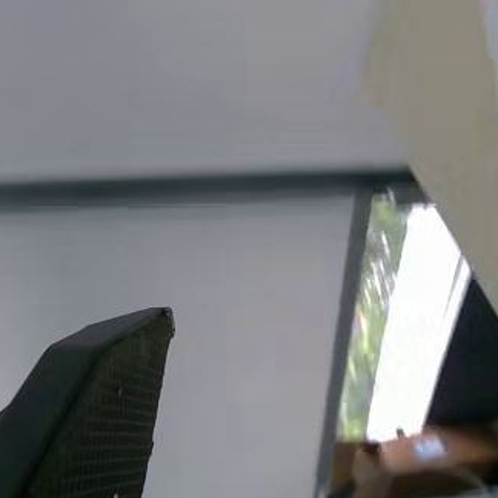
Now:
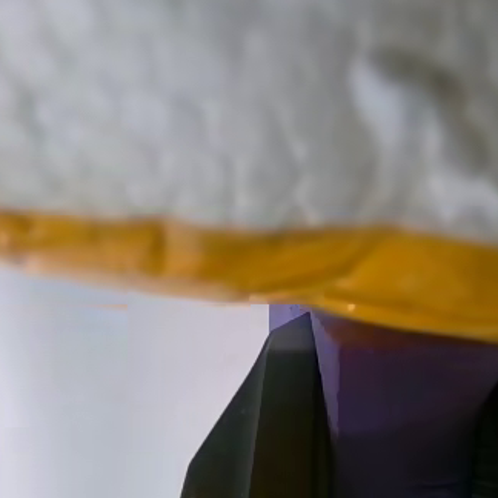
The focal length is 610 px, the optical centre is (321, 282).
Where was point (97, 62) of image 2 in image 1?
out of view
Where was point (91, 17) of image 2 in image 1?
out of view
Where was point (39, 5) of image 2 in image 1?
out of view
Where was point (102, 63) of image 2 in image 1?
out of view
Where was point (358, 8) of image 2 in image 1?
out of view
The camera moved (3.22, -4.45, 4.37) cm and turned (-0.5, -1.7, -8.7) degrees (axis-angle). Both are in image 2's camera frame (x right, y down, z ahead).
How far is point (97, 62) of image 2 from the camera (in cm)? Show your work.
In image 1: out of view, so can't triangulate
Depth ≈ 6.2 cm
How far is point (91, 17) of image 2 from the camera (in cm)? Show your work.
In image 1: out of view, so can't triangulate
Depth ≈ 6.0 cm
